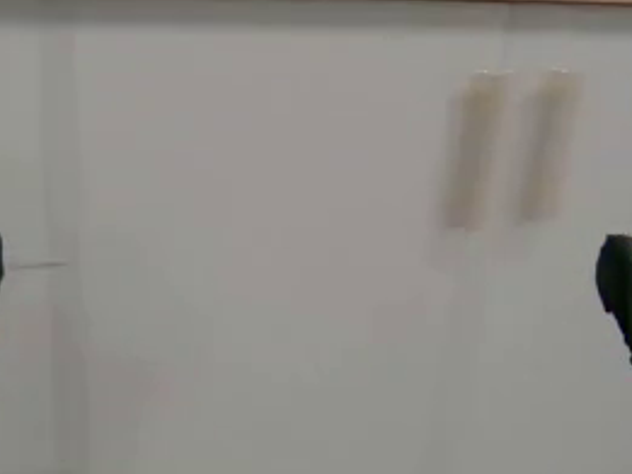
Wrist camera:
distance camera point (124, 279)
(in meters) Depth: 0.671 meters.
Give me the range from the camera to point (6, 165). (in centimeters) Looks like 59.2 centimeters.
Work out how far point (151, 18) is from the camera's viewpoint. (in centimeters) Point (151, 18) sits about 59.3 centimeters away.
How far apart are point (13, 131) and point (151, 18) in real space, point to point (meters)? My estimate is 0.134 meters.
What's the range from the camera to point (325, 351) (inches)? About 31.5 inches from the camera.
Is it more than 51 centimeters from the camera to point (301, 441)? Yes
